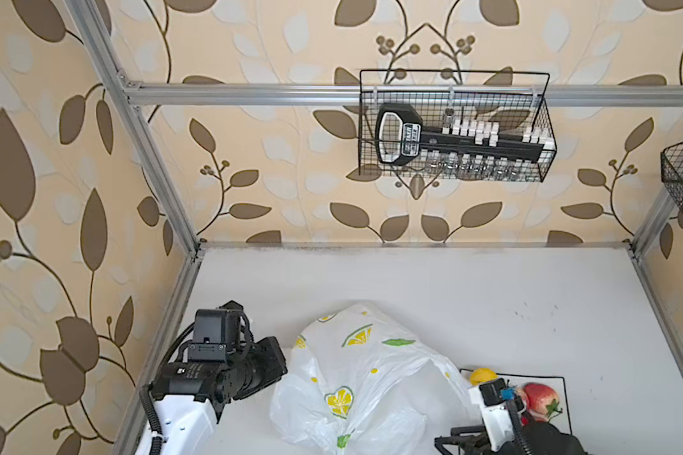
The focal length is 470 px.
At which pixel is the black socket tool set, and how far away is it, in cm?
(401, 139), 86.4 cm
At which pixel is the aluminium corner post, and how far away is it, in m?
(657, 217), 1.171 m
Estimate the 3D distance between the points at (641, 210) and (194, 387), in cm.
111.0
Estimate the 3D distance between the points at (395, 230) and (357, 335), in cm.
42.3
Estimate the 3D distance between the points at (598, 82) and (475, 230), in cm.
43.2
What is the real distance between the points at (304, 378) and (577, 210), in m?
0.803
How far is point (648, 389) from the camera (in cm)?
96.4
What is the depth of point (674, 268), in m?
1.164
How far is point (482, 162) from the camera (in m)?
0.898
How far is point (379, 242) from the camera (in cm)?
126.9
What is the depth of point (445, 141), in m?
0.855
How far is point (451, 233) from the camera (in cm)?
124.4
